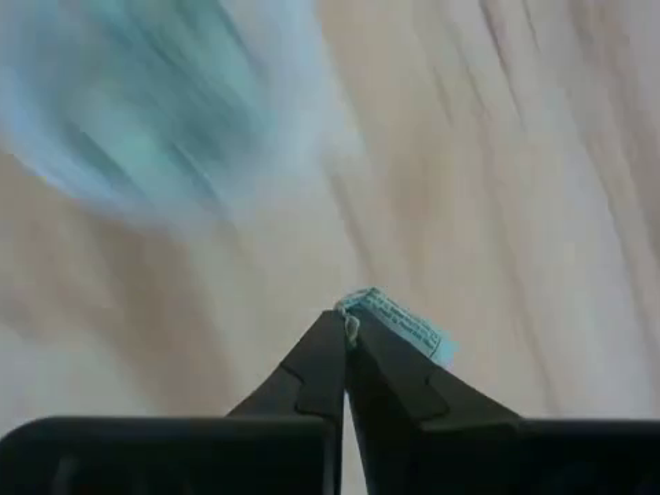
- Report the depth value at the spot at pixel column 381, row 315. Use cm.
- 10.6 cm or so.
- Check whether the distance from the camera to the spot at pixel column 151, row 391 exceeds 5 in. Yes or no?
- yes
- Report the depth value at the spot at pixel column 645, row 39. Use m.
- 0.238 m from the camera.
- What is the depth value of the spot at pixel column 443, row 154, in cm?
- Roughly 21.8 cm from the viewpoint.
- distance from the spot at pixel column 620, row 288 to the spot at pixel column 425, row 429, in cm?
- Around 23.0 cm.
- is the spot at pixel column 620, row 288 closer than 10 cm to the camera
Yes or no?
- no
